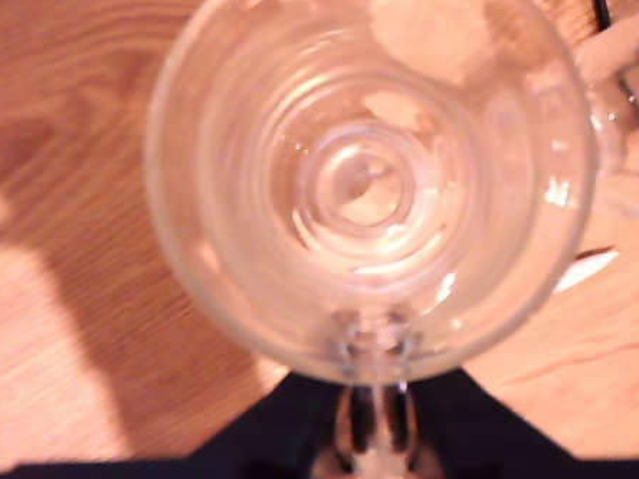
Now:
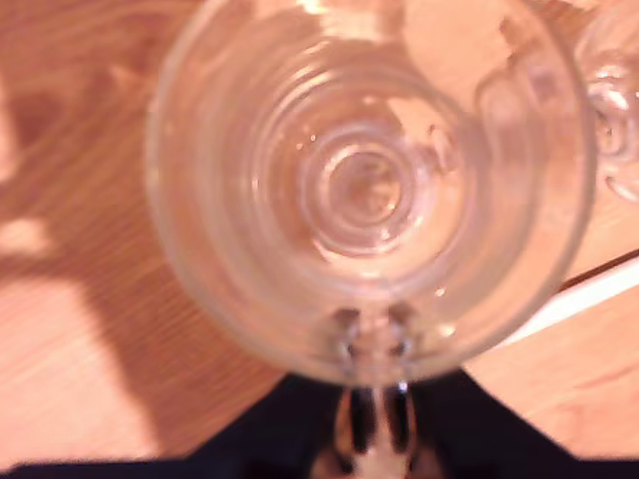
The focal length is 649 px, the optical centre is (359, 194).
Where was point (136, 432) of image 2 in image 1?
[110, 427]
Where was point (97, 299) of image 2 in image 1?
[78, 305]
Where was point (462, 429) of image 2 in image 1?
on the gripper
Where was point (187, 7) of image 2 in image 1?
[167, 45]
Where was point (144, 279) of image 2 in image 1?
[123, 287]
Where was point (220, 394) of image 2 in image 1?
[190, 391]
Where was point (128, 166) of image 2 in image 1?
[111, 185]
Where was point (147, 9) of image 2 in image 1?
[130, 46]
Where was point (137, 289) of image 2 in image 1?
[116, 296]
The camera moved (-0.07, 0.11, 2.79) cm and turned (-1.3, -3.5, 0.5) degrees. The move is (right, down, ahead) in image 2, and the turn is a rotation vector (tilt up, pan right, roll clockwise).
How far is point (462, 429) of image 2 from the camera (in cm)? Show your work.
Same point in image 1: it moves with the camera, so can't triangulate
Depth by eye ≈ 8.6 cm
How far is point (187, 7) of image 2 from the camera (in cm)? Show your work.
Same point in image 1: (167, 45)
Lens distortion: small
Without the rotation = (167, 45) rotated by (1.3, 3.5, -0.5) degrees = (207, 33)
Disparity in y = 33 − 7 = 26 px
Pixels from centre = 33 − 194 = -161 px
Depth = (focal length × move down − pixels from centre × move ahead) / disparity = (649 × 0.11 − (-161) × 2.79) / 26 = (71.39 − (-449.19)) / 26 = 520.58 / 26 = 20.0 cm
